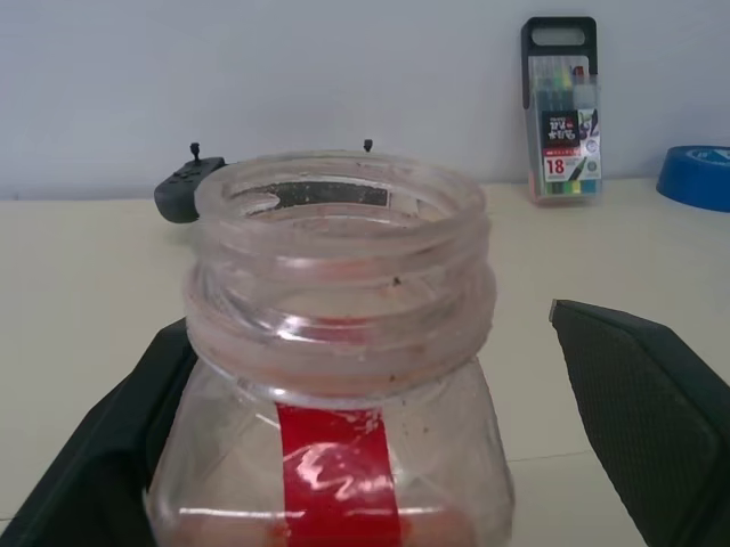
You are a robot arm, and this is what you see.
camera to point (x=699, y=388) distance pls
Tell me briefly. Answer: Measured from the camera, point (x=699, y=388) is 6.3 centimeters away.
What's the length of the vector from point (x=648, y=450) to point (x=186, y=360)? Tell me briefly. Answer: The real-world distance between point (x=648, y=450) and point (x=186, y=360) is approximately 7.2 centimeters.
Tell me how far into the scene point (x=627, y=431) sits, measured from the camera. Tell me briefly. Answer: The distance from the camera to point (x=627, y=431) is 7.3 centimeters.
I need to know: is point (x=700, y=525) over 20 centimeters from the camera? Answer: no
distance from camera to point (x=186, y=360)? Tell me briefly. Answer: The depth of point (x=186, y=360) is 7.1 centimeters.
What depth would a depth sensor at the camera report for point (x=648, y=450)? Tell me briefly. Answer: Looking through the camera, point (x=648, y=450) is about 6.8 centimeters away.
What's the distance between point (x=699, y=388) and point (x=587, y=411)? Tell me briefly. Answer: The straight-line distance between point (x=699, y=388) and point (x=587, y=411) is 2.5 centimeters.
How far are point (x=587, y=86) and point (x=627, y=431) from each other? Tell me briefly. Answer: A string stretched from point (x=587, y=86) to point (x=627, y=431) would measure 51.3 centimeters.
